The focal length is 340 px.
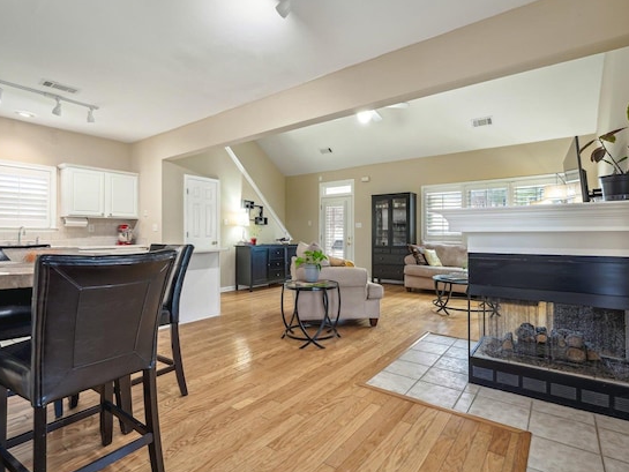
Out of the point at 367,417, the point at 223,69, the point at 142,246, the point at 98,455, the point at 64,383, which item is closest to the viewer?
the point at 64,383

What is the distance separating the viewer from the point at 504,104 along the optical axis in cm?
553

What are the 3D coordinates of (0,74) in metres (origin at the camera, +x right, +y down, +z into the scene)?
(-3.07, -1.58, 3.37)

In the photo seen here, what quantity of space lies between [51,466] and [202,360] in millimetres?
1406

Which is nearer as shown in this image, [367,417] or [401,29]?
[367,417]

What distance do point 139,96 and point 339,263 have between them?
3021 millimetres

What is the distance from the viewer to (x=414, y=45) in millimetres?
2786

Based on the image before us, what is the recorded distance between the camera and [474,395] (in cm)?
234

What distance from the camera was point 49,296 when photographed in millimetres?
1016

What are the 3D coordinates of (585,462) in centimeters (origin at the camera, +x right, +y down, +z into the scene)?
(130, 109, 164)

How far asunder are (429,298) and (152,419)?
5234 millimetres

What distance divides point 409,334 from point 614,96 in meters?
3.25

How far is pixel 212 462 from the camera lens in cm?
167

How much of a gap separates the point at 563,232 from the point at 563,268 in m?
0.23

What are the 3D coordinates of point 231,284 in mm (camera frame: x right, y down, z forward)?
(-1675, 979, 6933)

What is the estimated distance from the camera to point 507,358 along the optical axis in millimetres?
2438

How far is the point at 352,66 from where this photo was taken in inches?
124

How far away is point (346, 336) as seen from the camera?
12.2ft

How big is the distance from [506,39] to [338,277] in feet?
8.73

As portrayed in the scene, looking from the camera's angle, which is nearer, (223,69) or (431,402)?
(431,402)

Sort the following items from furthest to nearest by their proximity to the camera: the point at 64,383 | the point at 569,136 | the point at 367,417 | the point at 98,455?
1. the point at 569,136
2. the point at 367,417
3. the point at 98,455
4. the point at 64,383

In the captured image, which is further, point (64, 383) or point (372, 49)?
point (372, 49)

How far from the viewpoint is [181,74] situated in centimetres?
338
